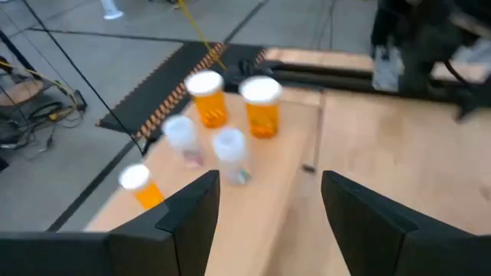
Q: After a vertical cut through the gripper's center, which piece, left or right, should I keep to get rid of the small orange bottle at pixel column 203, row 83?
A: right
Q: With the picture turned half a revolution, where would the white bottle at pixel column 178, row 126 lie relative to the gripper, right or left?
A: right
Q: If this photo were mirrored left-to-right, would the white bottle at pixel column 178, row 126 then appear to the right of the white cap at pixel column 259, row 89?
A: yes
